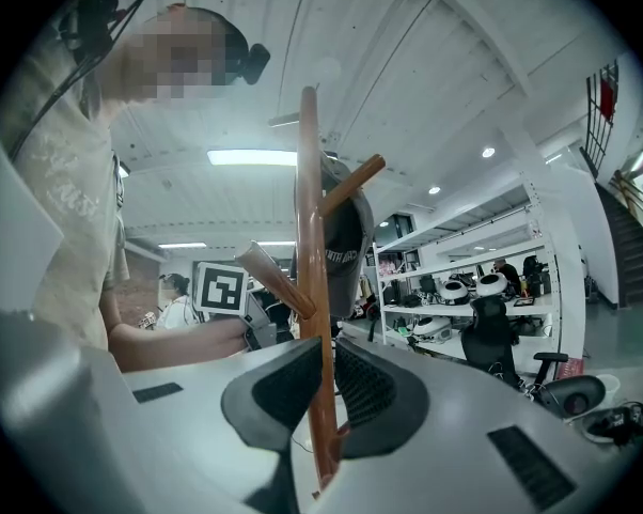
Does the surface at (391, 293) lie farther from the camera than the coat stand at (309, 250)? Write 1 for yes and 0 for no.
1
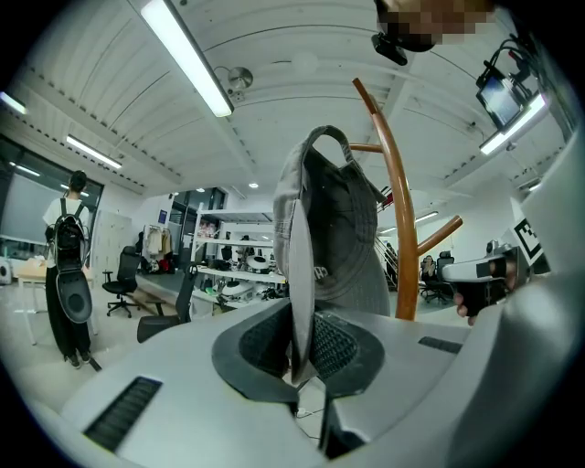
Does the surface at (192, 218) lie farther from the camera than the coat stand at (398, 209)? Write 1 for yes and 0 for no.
1
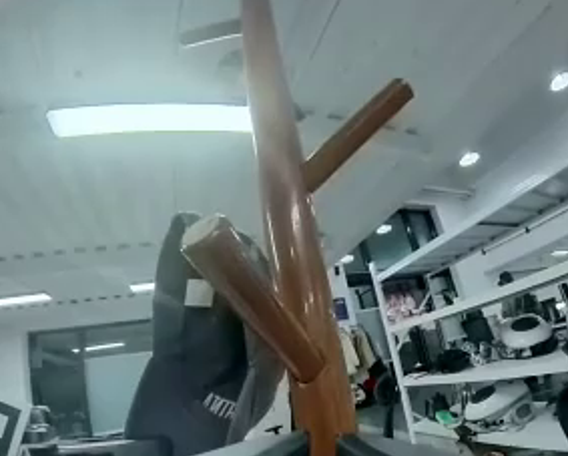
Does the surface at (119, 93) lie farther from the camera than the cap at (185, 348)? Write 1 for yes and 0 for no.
1
